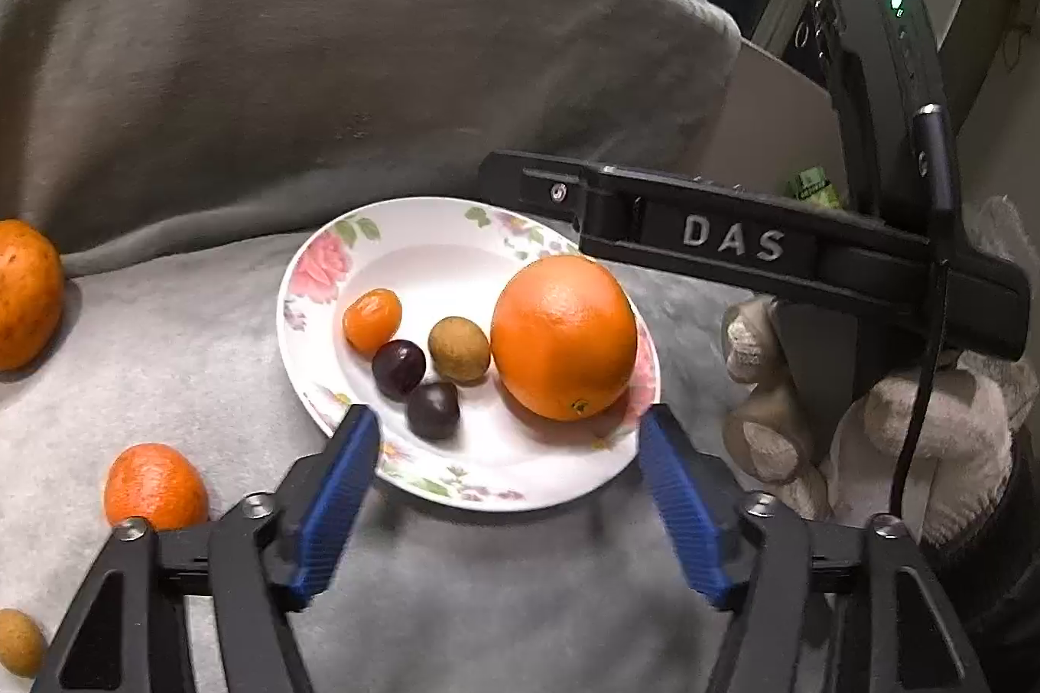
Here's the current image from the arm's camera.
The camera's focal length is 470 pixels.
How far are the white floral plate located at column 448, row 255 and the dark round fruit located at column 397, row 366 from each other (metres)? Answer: It's about 0.089 metres.
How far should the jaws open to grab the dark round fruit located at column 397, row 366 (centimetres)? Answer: The dark round fruit located at column 397, row 366: about 2.3 centimetres.
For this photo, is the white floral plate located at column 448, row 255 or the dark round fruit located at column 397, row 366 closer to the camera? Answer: the dark round fruit
